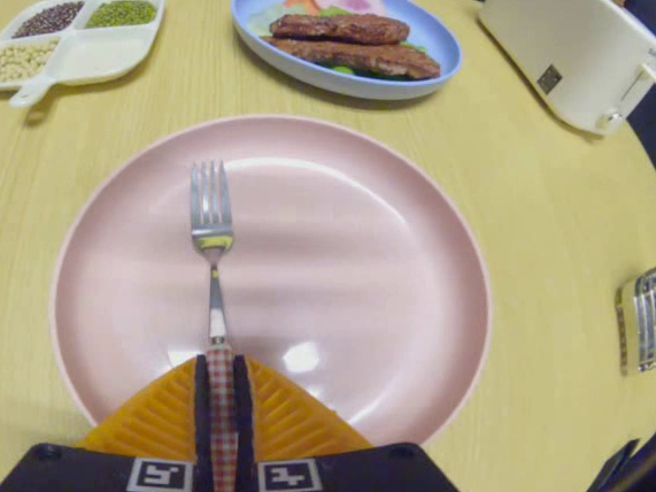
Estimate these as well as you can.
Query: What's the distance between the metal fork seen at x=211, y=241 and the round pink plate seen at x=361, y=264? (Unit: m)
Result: 0.076m
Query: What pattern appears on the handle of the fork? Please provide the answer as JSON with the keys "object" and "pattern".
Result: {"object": "fork handle", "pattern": "checked"}
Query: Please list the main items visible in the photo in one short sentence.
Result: The photo shows a fork, a large round plate, a smaller plate of food, a divided dish of beans, a toaster-like appliance and part of a gripper on a table.
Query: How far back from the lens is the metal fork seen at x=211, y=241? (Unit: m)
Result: 0.170m
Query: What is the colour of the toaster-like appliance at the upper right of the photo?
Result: White or cream
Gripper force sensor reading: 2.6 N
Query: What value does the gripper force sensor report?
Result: The gripper force sensor reports 2.6 N.
